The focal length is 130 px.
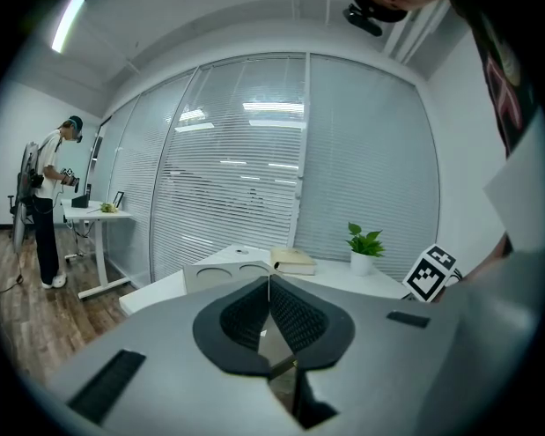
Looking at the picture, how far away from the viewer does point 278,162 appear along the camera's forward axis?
0.725 meters

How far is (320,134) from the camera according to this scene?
2.272ft

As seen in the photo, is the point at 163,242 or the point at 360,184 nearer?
the point at 360,184

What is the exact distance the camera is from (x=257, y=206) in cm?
74.3

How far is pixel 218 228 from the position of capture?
77.7 centimetres

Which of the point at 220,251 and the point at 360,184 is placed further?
the point at 360,184

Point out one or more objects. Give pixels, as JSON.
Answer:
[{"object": "person", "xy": [50, 203]}]

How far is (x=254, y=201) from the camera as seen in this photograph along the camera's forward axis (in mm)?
745

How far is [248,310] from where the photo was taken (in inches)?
3.15

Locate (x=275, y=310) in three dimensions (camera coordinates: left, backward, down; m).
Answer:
(-0.002, -0.096, 0.075)

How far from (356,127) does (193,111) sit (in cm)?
123.1

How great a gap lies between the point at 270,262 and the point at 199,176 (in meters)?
0.709

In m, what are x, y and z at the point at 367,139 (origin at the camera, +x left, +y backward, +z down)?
(-0.595, -0.651, -0.483)

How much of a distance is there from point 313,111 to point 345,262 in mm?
942

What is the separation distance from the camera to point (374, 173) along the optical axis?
653 mm

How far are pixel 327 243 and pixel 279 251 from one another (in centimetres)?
28.8

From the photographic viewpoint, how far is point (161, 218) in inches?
33.32

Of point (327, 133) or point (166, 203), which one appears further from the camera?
point (166, 203)
